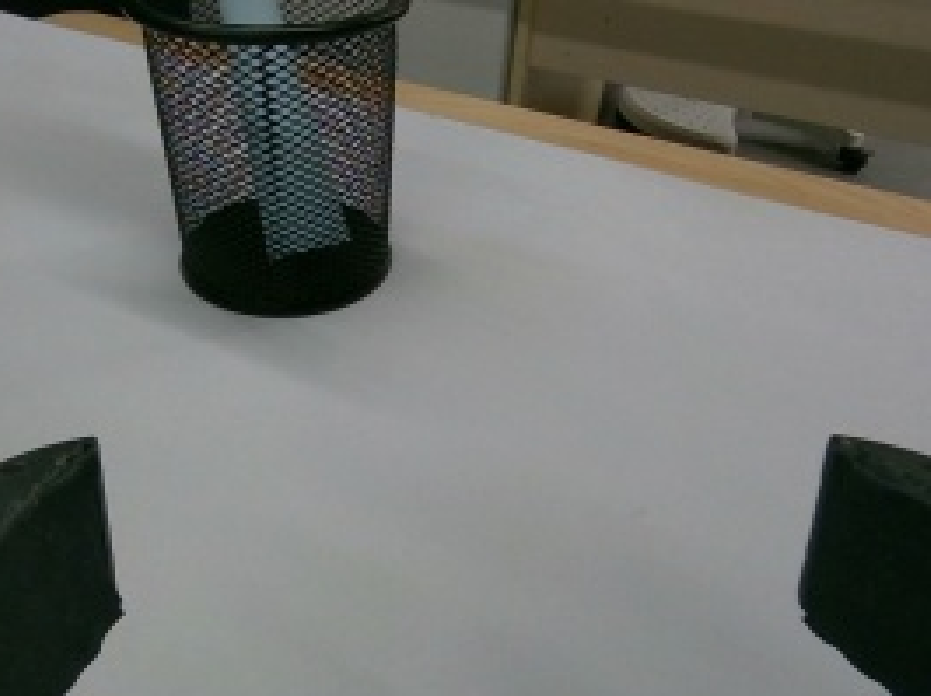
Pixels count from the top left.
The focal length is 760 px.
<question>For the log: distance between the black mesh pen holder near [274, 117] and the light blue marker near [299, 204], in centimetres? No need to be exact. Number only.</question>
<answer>3</answer>
